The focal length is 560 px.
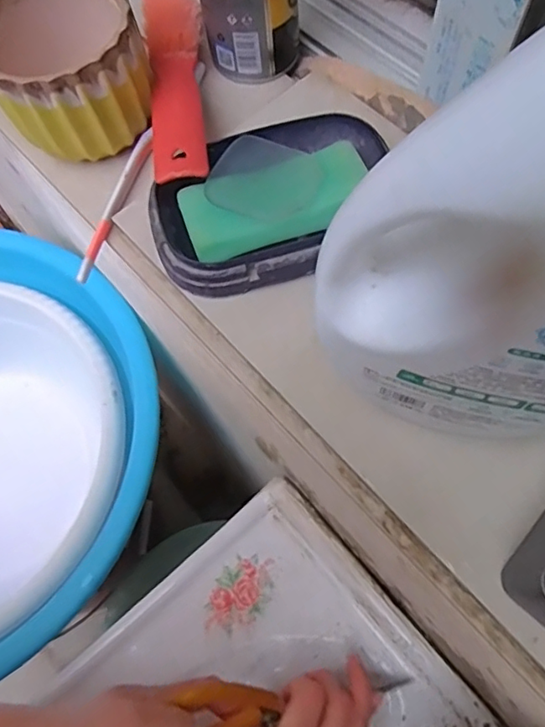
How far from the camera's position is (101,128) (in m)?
0.349

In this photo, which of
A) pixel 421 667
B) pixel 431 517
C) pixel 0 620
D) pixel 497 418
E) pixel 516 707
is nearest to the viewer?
pixel 497 418

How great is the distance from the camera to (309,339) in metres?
0.304

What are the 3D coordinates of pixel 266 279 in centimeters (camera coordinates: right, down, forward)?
(-0.4, -4.8, 31.7)

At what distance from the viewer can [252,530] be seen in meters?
0.473

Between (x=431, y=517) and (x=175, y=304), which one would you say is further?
(x=175, y=304)

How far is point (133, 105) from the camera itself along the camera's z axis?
0.346m

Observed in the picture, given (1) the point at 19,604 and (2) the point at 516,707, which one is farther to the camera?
(1) the point at 19,604

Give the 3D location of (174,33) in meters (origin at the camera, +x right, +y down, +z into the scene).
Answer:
(-0.066, -0.223, 0.367)

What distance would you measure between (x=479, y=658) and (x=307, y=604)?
0.132m

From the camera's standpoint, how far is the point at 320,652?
0.440 meters

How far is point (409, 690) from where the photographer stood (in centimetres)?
42.9

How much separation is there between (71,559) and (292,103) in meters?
0.432

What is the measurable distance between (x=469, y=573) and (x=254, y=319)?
0.170 metres

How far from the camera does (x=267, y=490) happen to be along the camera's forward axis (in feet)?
1.581

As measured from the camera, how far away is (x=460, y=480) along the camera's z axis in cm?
27.8

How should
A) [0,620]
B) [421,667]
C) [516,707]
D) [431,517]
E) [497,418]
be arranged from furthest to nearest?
1. [0,620]
2. [421,667]
3. [516,707]
4. [431,517]
5. [497,418]

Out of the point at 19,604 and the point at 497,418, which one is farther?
the point at 19,604

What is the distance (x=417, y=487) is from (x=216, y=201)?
0.625ft

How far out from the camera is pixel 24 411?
2.480ft

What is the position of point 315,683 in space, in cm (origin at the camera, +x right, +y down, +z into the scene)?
(2.9, 21.4, 38.2)

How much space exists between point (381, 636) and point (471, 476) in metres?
0.223

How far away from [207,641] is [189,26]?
1.474 feet
